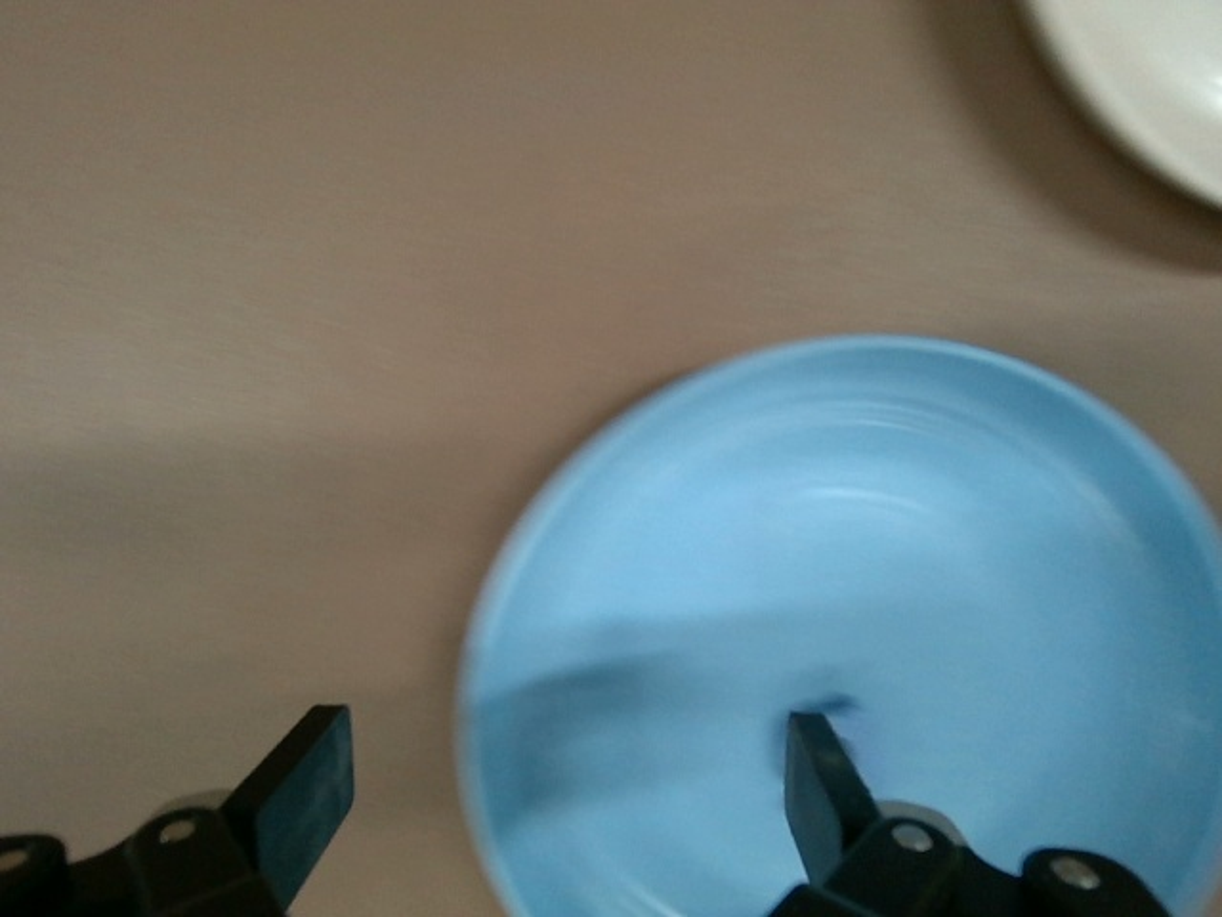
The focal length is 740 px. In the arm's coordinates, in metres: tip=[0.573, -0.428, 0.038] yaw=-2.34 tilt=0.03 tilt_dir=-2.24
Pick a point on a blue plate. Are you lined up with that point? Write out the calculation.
Blue plate: pixel (909, 539)
Where the gripper would land: (574, 684)
Gap right in the picture ≈ 0.091 m
Gap up in the picture ≈ 0.038 m
Picture right, in the arm's axes = (cos(yaw), sin(yaw)) = (cos(-2.34), sin(-2.34)) = (-0.696, -0.718)
Picture up, in the arm's axes = (-sin(yaw), cos(yaw)) = (0.718, -0.696)
Move = gap right × picture right + gap up × picture up = 0.091 × (-0.696, -0.718) + 0.038 × (0.718, -0.696) = (-0.036, -0.092) m
Goal = tip + move = (0.573, -0.428) + (-0.036, -0.092) = (0.537, -0.520) m
Distance to move = √((-0.036)² + (-0.092)²) = 0.099 m
Lined up (within 0.02 m)? 0.099 ≥ 0.02, so no
